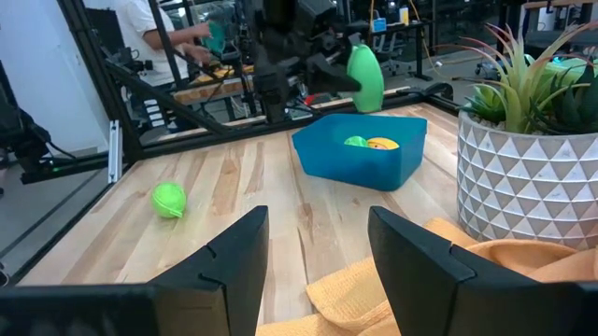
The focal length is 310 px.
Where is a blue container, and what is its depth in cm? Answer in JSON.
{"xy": [372, 168], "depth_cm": 41.5}
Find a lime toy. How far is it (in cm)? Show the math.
Pixel: (169, 197)
Opposite edges: (152, 200), (186, 200)
Size in the image = 186 - 152 = 34 px
Actual size: about 4.8 cm
Distance from the camera = focal length * actual size / size in the image = 310 * 4.8 / 34 = 43.8 cm
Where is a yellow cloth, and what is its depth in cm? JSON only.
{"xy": [348, 297], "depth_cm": 26.8}
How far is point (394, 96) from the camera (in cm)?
79.0
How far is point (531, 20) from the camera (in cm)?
340.6
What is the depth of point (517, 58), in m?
0.231
